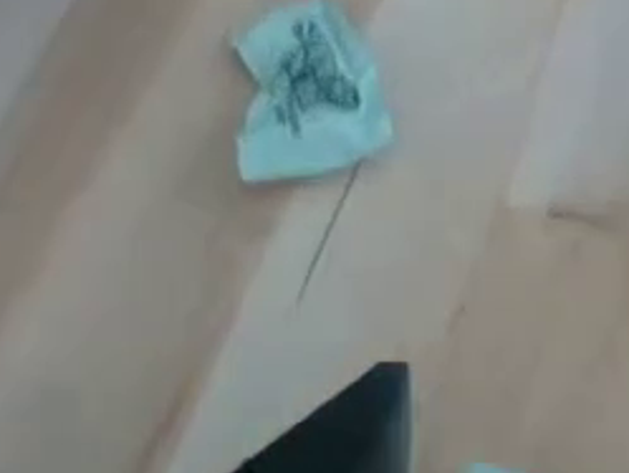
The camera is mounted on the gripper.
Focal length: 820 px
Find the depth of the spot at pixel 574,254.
The depth is 0.170 m.

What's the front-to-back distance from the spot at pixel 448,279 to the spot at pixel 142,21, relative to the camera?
The spot at pixel 142,21 is farther by 0.051 m.

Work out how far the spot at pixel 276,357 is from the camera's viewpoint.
The depth is 0.170 m.

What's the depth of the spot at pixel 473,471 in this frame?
Roughly 0.145 m.

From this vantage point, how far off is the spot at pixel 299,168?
Looks like 0.184 m.

